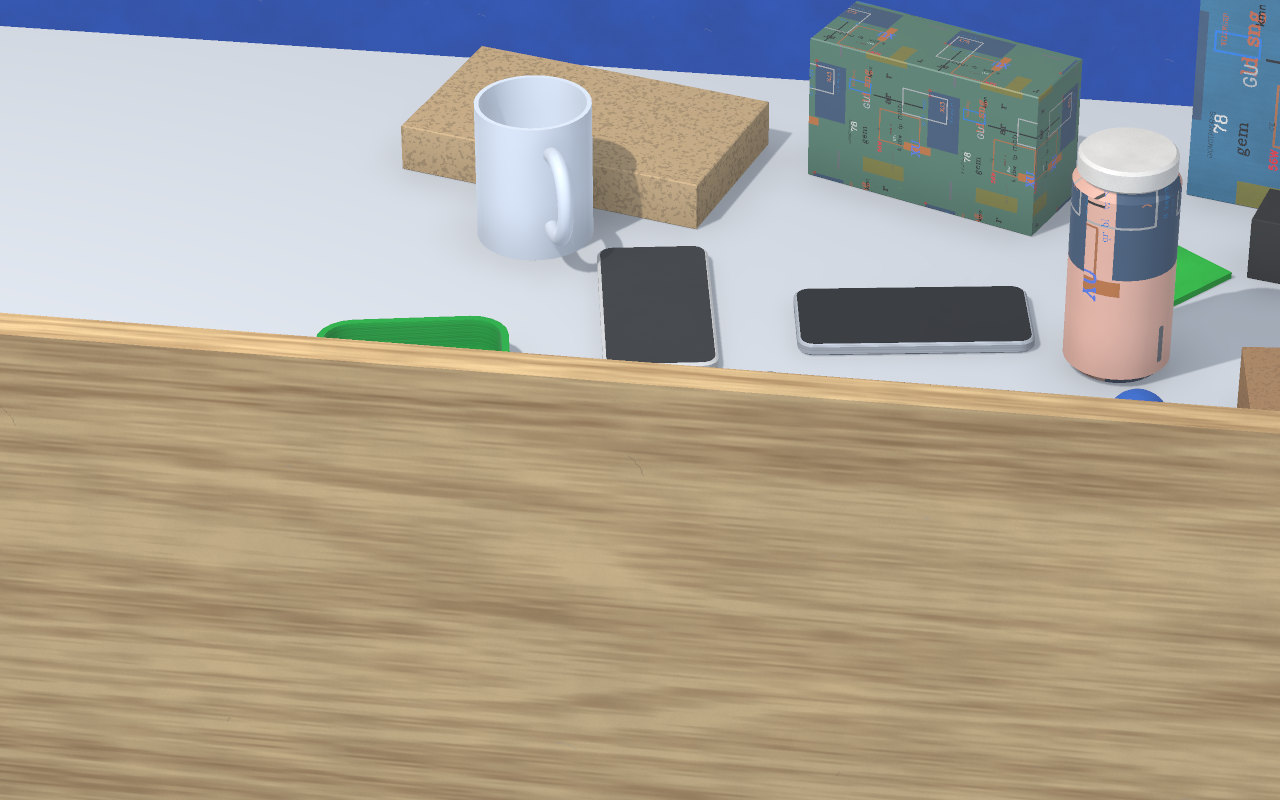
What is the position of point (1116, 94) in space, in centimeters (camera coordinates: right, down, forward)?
(34.9, -22.4, 306.2)

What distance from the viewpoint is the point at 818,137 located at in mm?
2787

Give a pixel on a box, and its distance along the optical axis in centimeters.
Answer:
[943,117], 272.5 centimeters

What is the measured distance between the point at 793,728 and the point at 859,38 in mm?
785

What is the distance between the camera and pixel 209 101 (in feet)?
9.514

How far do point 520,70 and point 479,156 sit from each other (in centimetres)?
18.4

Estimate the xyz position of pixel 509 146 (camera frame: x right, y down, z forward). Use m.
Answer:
(-0.083, -0.162, 2.669)

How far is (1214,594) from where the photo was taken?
1999 mm

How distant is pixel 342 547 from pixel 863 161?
0.805 meters

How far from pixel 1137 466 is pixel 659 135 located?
0.870 meters

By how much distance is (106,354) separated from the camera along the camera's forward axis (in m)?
2.025

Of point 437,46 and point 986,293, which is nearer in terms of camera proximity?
point 986,293

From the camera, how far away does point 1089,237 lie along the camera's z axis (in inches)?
99.54

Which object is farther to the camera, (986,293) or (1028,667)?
(986,293)

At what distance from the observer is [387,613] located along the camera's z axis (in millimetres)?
2081

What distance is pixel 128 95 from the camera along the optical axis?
290.8 centimetres

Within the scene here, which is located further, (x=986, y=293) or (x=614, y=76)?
(x=614, y=76)

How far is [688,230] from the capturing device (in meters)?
2.743
